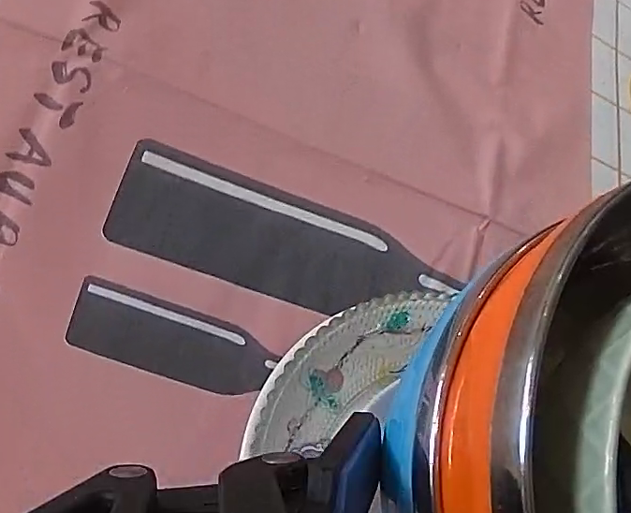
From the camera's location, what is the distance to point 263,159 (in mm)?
270

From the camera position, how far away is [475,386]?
0.111 m

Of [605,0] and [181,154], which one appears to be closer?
[181,154]

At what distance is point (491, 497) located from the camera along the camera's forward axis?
0.328 ft

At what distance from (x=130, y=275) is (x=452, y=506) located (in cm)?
15.7

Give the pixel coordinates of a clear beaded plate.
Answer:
(331,369)

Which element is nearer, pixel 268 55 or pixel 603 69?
pixel 268 55

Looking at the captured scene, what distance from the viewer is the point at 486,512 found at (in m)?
0.101

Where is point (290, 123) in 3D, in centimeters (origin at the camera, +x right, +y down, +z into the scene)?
(-1.1, -5.3, 28.1)

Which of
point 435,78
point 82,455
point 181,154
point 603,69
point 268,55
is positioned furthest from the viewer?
point 603,69

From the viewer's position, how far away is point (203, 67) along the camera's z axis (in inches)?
10.84

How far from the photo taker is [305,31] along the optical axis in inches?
11.86

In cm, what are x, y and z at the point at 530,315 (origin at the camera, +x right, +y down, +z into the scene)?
(3.5, 1.0, 11.0)

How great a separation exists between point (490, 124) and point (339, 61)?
0.260 ft

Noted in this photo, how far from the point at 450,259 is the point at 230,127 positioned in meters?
0.104

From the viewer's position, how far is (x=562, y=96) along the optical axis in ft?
1.151

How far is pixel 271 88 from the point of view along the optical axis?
28.3cm
